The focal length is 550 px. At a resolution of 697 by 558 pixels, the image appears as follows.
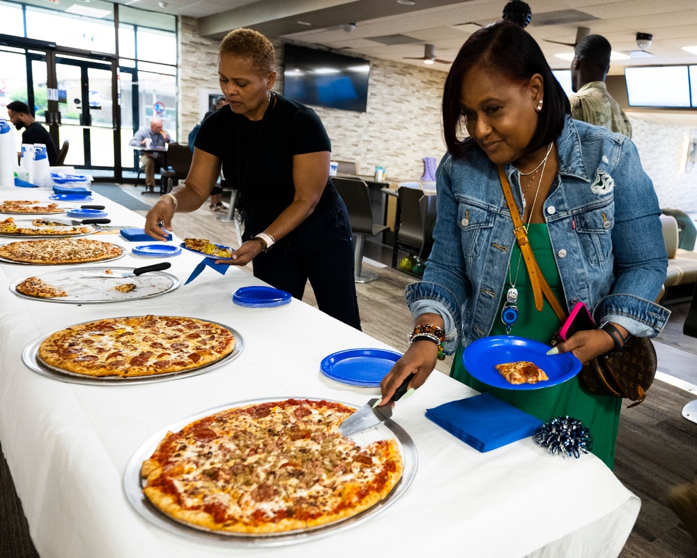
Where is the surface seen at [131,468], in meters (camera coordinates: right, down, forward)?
(-0.30, 0.26, 0.76)

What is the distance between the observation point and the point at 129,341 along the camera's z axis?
119 centimetres

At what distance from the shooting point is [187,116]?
9.32 metres

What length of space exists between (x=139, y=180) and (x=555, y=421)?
10114 millimetres

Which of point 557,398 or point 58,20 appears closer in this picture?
point 557,398

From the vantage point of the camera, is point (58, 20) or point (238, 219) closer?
point (238, 219)

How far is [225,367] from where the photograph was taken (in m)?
1.12

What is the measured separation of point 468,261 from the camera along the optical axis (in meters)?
1.29

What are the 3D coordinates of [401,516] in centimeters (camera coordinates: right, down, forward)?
(7, 30, 70)

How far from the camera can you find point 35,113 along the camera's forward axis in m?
9.26

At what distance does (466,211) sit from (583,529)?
693 millimetres

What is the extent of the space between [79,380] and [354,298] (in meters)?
1.22

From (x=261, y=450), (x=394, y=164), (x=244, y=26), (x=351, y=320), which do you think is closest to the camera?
(x=261, y=450)

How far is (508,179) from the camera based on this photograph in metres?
1.23

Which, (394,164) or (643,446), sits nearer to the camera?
(643,446)

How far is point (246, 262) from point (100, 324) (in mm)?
508

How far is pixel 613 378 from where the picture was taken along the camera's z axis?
112 centimetres

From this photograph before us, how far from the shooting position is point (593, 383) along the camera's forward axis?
115 cm

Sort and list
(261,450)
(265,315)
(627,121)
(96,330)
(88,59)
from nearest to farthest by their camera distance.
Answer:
1. (261,450)
2. (96,330)
3. (265,315)
4. (627,121)
5. (88,59)

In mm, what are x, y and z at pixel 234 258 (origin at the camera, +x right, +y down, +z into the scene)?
(-335, -60, 1604)

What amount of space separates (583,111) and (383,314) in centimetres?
195

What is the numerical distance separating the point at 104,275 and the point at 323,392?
103 cm

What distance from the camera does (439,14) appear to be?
261 inches
